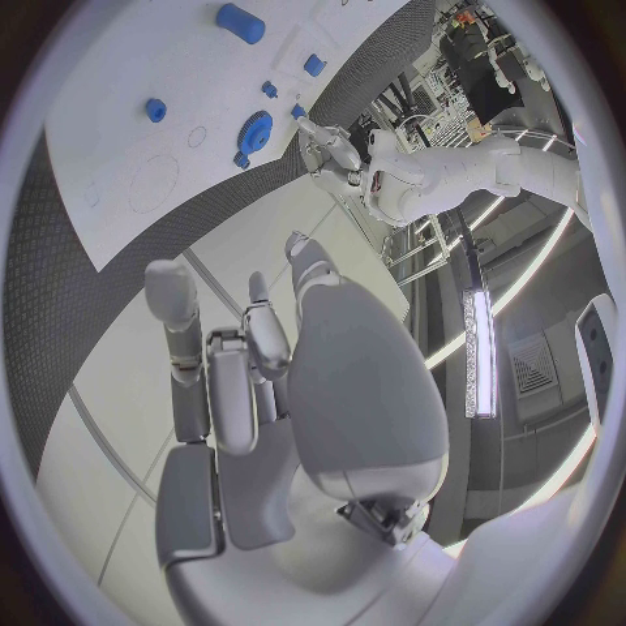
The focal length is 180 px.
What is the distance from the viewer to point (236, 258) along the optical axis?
886 millimetres

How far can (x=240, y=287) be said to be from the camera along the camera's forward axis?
87.4 cm

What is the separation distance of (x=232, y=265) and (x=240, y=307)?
0.186m

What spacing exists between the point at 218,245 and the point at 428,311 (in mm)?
3086

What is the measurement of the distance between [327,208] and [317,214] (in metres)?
0.123

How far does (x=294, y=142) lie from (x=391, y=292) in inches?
49.39

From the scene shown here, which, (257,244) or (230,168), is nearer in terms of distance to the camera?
(230,168)

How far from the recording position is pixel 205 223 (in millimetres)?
339

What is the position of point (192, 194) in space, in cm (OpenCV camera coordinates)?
(-17.9, -14.7, 21.6)

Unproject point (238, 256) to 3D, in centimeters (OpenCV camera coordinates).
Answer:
(-37.5, -24.6, 89.2)

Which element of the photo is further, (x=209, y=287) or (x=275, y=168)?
(x=209, y=287)

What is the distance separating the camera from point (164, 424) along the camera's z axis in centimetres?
82.9

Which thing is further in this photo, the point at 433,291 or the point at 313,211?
the point at 433,291

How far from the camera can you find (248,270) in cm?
90.6

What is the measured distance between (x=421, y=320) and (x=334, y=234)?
6.909 feet

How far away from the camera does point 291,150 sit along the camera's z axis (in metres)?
0.384

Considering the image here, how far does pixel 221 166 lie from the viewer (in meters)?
0.223

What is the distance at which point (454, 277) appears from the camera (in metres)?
2.403

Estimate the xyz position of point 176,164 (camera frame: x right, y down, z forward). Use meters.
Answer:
(-0.154, -0.140, 0.145)

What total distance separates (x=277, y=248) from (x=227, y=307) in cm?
42.4

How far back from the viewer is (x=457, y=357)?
6.101 feet

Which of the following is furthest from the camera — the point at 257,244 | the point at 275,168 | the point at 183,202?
the point at 257,244

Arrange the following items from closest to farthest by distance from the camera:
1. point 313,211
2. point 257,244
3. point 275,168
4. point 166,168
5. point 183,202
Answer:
point 166,168
point 183,202
point 275,168
point 257,244
point 313,211
